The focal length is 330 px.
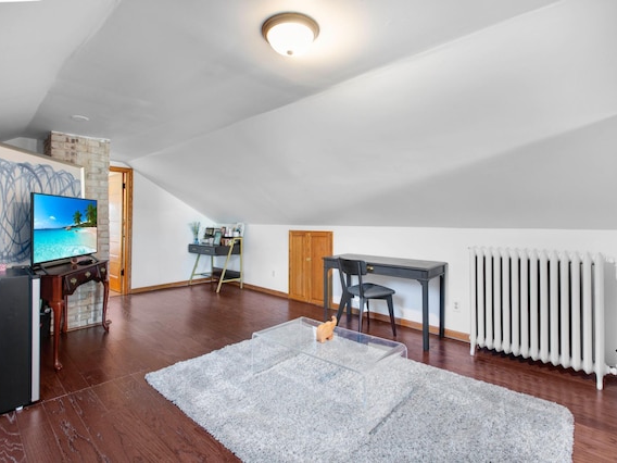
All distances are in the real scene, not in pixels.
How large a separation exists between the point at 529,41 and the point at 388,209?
2077 millimetres

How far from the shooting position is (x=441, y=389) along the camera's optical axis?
2.34 metres

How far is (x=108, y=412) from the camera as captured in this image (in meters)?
2.00

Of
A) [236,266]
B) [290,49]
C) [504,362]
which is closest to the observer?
[290,49]

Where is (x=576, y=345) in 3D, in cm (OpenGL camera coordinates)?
(198, -84, -253)

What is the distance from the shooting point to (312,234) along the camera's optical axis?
4806 millimetres

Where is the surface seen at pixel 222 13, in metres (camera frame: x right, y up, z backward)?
(-0.41, 1.02, -1.54)

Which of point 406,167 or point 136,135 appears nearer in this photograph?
point 406,167

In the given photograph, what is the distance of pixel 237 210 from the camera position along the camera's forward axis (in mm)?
5328

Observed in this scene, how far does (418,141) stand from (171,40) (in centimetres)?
182

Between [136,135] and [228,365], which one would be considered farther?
[136,135]

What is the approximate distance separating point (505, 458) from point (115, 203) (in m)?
5.75

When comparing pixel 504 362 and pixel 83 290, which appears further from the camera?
pixel 83 290

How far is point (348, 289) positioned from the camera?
3.62m

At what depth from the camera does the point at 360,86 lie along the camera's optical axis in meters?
2.29

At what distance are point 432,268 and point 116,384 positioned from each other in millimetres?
2805

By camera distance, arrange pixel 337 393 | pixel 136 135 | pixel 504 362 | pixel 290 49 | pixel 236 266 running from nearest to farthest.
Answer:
pixel 290 49
pixel 337 393
pixel 504 362
pixel 136 135
pixel 236 266

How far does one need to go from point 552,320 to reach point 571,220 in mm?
808

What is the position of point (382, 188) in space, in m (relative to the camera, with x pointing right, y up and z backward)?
(0.74, 0.43, -3.34)

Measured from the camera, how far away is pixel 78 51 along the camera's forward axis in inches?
73.9

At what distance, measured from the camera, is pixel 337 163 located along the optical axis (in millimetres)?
3202

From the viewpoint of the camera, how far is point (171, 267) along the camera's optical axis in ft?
18.8

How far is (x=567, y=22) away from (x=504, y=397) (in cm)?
217
